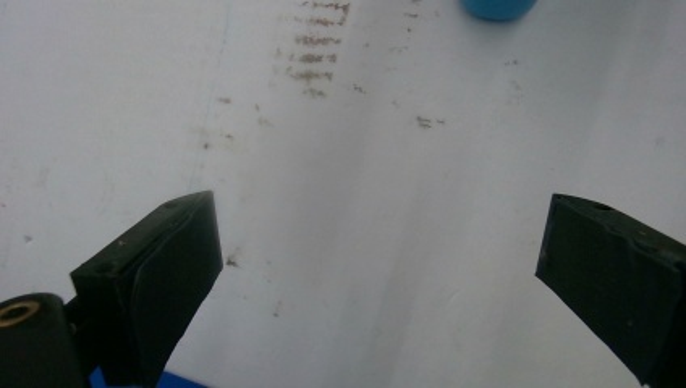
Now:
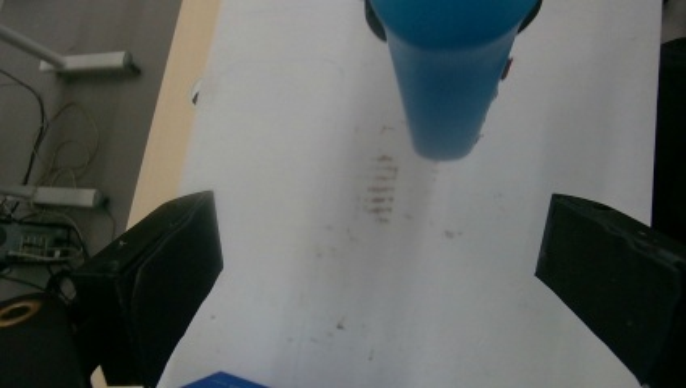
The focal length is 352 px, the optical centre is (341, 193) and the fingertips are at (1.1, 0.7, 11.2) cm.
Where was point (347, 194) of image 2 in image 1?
[260, 47]
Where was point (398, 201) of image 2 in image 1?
[345, 62]
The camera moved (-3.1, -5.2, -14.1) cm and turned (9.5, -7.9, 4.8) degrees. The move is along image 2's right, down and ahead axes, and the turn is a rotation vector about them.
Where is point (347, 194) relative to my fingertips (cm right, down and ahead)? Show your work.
In image 1: (260, 47)
Lens distortion: small
Corrected for the turn = (260, 47) rotated by (-9.5, 7.9, -4.8) degrees = (304, 119)
Parallax in y = 119 − 194 = -75 px
Pixels from centre = 119 − 193 = -74 px
Depth = (focal length × move down − pixels from centre × move ahead) / parallax = (352 × (-5.2) − (-74) × (-14.1)) / (-75) = (-1830.4 − 1043.4) / (-75) = -2873.8 / (-75) = 38.3 cm
Right of the camera = (x − centre x) × depth / focal length = (347 − 341) × 38.3 / 352 = 0.7 cm
Down from the camera = (y − centre y) × depth / focal length = (194 − 193) × 38.3 / 352 = 0.1 cm
Offset = (right, down, depth) − fingertips = (0.7, 0.1, 38.3) − (1.1, 0.7, 11.2) = (-0.4, -0.6, 27.1) cm
If I closed now, would that point be between the fingertips? no
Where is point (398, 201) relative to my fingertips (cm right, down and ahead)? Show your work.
In image 1: (345, 62)
Lens distortion: small
Corrected for the turn = (345, 62) rotated by (-9.5, 7.9, -4.8) degrees = (384, 122)
Parallax in y = 122 − 201 = -79 px
Pixels from centre = 122 − 193 = -71 px
Depth = (focal length × move down − pixels from centre × move ahead) / parallax = (352 × (-5.2) − (-71) × (-14.1)) / (-79) = (-1830.4 − 1001.1) / (-79) = -2831.5 / (-79) = 35.8 cm
Right of the camera = (x − centre x) × depth / focal length = (398 − 341) × 35.8 / 352 = 5.8 cm
Down from the camera = (y − centre y) × depth / focal length = (201 − 193) × 35.8 / 352 = 0.8 cm
Offset = (right, down, depth) − fingertips = (5.8, 0.8, 35.8) − (1.1, 0.7, 11.2) = (4.7, 0.1, 24.6) cm
If I closed now, would that point be between the fingertips? no
